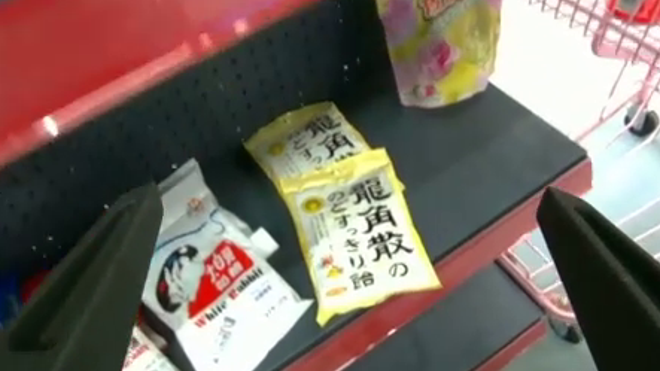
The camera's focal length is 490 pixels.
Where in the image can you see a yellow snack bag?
(362,231)
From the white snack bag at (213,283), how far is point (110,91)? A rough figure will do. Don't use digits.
thirty-seven centimetres
